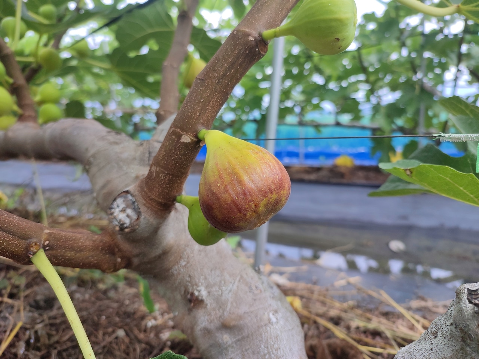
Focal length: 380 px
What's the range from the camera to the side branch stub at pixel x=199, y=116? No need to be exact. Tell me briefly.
About 0.27 m from the camera.
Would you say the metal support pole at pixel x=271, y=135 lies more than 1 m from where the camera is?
No.
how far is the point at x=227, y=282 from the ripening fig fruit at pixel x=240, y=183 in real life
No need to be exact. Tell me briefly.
About 0.18 m, straight-line.
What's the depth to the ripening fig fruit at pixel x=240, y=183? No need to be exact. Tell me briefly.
0.24 m or so.
